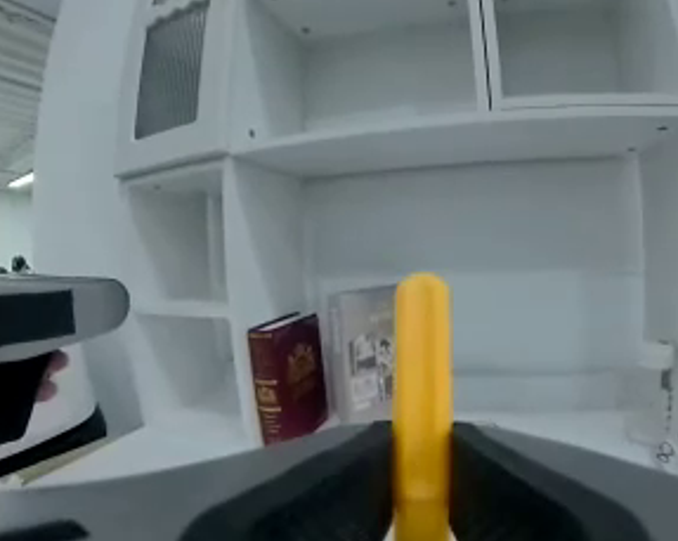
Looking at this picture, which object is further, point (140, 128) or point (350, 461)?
point (140, 128)

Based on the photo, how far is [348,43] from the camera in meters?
0.72

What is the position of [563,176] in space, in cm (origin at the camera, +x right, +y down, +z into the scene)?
(42.2, -18.1, 57.7)

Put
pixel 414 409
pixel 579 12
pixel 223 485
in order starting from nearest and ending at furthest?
pixel 223 485 < pixel 414 409 < pixel 579 12

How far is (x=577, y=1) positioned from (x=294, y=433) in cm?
98.6

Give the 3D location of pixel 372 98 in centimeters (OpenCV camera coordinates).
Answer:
(6.0, -36.6, 71.0)

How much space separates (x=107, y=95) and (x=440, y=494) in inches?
35.43

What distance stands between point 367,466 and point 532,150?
591 mm

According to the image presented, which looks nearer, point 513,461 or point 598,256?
point 513,461

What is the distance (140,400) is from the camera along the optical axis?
2.347 feet

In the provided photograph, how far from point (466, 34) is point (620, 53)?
0.31m

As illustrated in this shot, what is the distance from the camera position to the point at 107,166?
2.278ft

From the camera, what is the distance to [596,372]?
57.3cm

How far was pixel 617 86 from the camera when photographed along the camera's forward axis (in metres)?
0.51

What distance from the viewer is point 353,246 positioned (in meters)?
0.77

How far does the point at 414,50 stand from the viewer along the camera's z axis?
661mm

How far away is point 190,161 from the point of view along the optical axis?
60.2cm

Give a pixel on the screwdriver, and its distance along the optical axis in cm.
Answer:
[419,379], 10.8 cm
